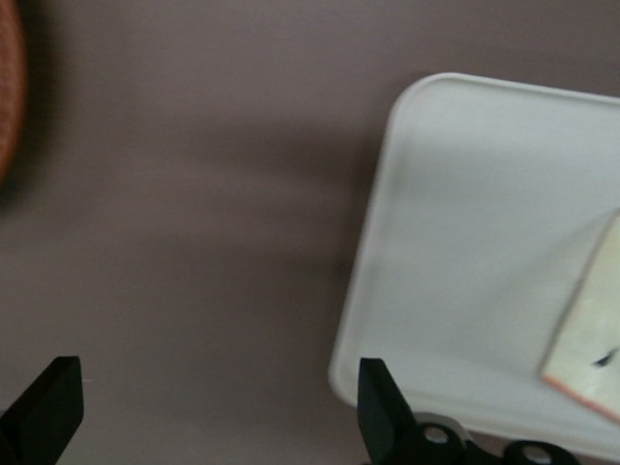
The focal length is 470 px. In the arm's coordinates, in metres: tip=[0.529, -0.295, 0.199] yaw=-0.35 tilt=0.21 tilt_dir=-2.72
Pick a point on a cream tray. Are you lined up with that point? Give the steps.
Cream tray: pixel (461, 231)
Spot straight below the gripper: (279, 205)
Error right in the image ≈ 0.130 m
Error up in the image ≈ -0.015 m
Image right, in the arm's axes = (cos(yaw), sin(yaw)) = (cos(-0.35), sin(-0.35)) = (0.939, -0.343)
Image up, in the arm's axes = (-sin(yaw), cos(yaw)) = (0.343, 0.939)
Move = error right × image right + error up × image up = 0.130 × (0.939, -0.343) + (-0.015) × (0.343, 0.939) = (0.117, -0.059) m
New position = tip + move = (0.529, -0.295) + (0.117, -0.059) = (0.646, -0.354) m
Distance to move = √(0.117² + (-0.059)²) = 0.131 m
Lined up (within 0.02 m)? 0.131 ≥ 0.02, so no
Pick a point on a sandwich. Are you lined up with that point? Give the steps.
Sandwich: pixel (604, 328)
Spot straight below the gripper: (279, 205)
Error right in the image ≈ 0.235 m
Error up in the image ≈ -0.084 m
Image right, in the arm's axes = (cos(yaw), sin(yaw)) = (cos(-0.35), sin(-0.35)) = (0.939, -0.343)
Image up, in the arm's axes = (-sin(yaw), cos(yaw)) = (0.343, 0.939)
Move = error right × image right + error up × image up = 0.235 × (0.939, -0.343) + (-0.084) × (0.343, 0.939) = (0.192, -0.159) m
New position = tip + move = (0.529, -0.295) + (0.192, -0.159) = (0.721, -0.454) m
Distance to move = √(0.192² + (-0.159)²) = 0.249 m
Lined up (within 0.02 m)? 0.249 ≥ 0.02, so no
